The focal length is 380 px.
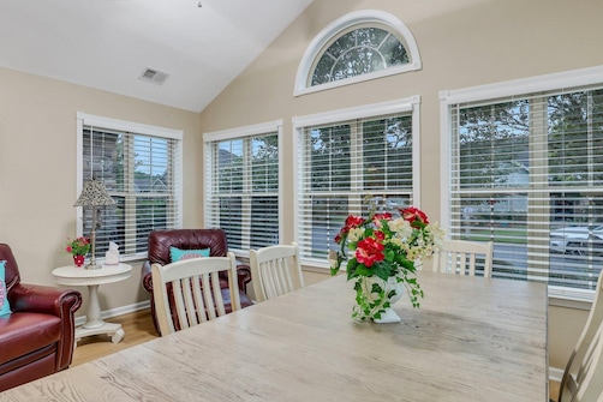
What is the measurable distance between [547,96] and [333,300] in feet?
8.10

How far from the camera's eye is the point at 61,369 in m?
2.71

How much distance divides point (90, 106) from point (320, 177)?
2616mm

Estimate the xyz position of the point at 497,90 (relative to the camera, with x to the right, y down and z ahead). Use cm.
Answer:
(156, -89, 321)

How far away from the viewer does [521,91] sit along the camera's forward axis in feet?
10.3

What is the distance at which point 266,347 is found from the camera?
131cm

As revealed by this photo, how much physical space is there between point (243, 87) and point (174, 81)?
84 centimetres

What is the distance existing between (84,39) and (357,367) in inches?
147

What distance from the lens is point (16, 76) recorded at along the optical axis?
3.36 meters

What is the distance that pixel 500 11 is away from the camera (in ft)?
10.6

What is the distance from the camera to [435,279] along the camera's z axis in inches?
96.7

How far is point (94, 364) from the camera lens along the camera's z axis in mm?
1134

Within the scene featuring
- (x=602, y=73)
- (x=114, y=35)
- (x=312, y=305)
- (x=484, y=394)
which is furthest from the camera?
(x=114, y=35)

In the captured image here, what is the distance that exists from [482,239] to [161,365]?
2984mm

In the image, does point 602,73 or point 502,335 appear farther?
point 602,73

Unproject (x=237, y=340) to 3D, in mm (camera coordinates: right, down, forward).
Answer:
(-235, 500, 1366)

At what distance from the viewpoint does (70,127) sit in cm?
378

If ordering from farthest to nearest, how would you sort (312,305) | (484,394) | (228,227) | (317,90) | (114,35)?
(228,227) → (317,90) → (114,35) → (312,305) → (484,394)

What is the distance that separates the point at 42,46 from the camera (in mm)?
3279

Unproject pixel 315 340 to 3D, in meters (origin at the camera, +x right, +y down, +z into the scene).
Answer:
(0.04, 0.50, 1.39)

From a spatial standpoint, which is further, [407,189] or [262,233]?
[262,233]

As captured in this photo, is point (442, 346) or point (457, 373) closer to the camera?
point (457, 373)

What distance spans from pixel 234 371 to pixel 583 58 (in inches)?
128
